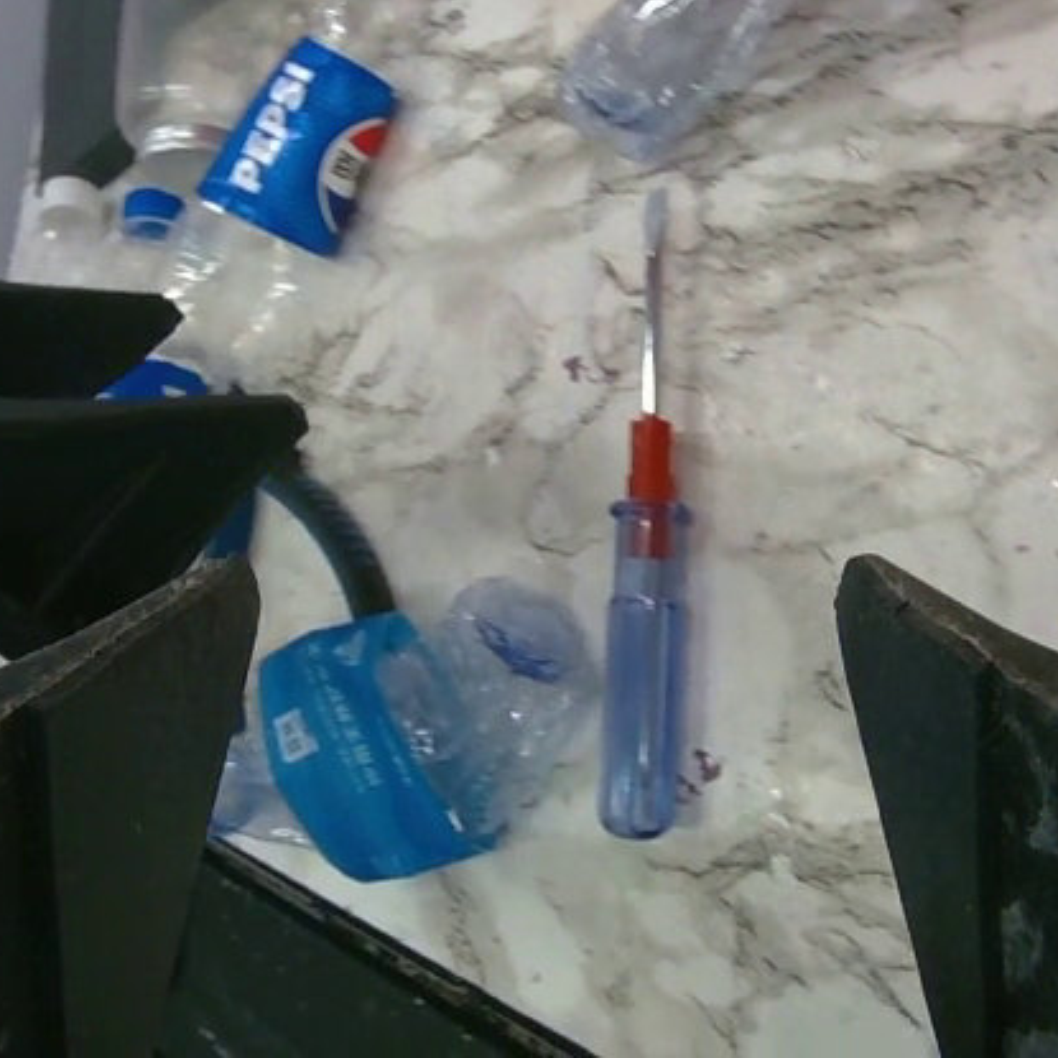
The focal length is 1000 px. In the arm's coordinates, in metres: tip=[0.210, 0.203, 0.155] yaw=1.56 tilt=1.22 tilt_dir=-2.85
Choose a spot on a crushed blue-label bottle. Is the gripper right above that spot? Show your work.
Crushed blue-label bottle: at (286, 172)
Going straight down, the gripper lands at: (914, 630)
Gap right in the image ≈ -0.217 m
Gap up in the image ≈ 0.190 m
Image right, in the arm's axes = (cos(yaw), sin(yaw)) = (cos(1.56), sin(1.56)) = (0.011, 1.000)
Image up, in the arm's axes = (-sin(yaw), cos(yaw)) = (-1.000, 0.011)
Move = gap right · image right + gap up · image up = -0.217 · (0.011, 1.000) + 0.190 · (-1.000, 0.011) = (-0.192, -0.215) m
New position = tip + move = (0.210, 0.203) + (-0.192, -0.215) = (0.018, -0.012) m
Length of the move = √((-0.192)² + (-0.215)²) = 0.288 m
Lined up (within 0.02 m)? 0.288 ≥ 0.02, so no
